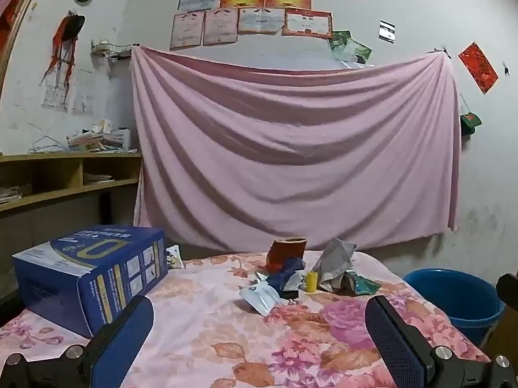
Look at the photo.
**To place the blue carton located at (91, 274) at the white packet located at (261, 298), which direction across the image would it travel, left or right?**
right

**Which side is the crumpled grey wrapper located at (333, 263) on compared to the blue carton located at (91, 274) in the image, right or left?**
right

**When the dark blue wrapper located at (288, 276) is moved to the blue carton located at (91, 274), does it go right or left in the photo?**
left

**Where the small yellow cylinder located at (311, 282) is the reference, is the blue carton located at (91, 274) right or left of it in the photo?**
left

**The blue carton located at (91, 274) doesn't move. Which way, right or left, does the red cup located at (286, 253) need to travel in the image to reach it?**
left

